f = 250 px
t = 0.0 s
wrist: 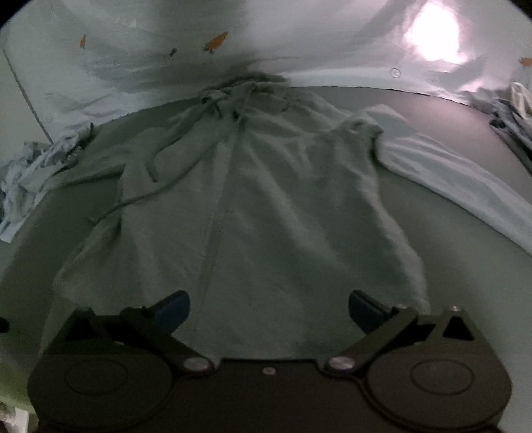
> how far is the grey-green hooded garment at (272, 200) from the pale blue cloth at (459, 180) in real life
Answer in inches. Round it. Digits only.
10
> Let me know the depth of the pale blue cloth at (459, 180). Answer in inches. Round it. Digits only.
10
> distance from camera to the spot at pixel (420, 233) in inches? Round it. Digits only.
9
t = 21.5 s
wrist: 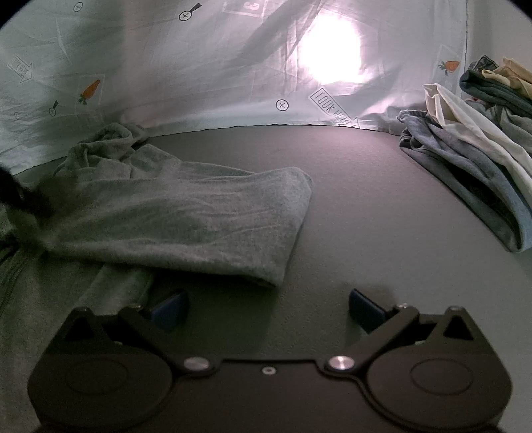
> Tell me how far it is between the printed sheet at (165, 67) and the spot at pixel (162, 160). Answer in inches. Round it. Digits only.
11
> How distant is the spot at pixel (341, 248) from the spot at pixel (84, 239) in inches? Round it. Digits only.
8
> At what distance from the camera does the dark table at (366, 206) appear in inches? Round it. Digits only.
9
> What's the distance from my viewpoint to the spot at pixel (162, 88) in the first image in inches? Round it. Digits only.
23
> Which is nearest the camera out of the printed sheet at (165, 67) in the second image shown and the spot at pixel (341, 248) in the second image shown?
spot at pixel (341, 248) in the second image shown
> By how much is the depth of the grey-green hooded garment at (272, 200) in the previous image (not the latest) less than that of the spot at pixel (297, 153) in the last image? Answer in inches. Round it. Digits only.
3
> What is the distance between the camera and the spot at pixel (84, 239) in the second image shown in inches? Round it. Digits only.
6
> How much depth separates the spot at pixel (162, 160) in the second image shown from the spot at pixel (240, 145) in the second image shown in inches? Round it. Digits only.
4
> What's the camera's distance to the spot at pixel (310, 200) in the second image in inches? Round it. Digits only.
9
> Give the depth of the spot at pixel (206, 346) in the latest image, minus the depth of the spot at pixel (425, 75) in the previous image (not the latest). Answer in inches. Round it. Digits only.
-13
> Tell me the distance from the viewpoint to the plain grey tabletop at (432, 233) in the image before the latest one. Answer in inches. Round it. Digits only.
8
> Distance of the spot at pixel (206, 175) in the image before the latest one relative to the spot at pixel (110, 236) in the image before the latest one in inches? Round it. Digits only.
6
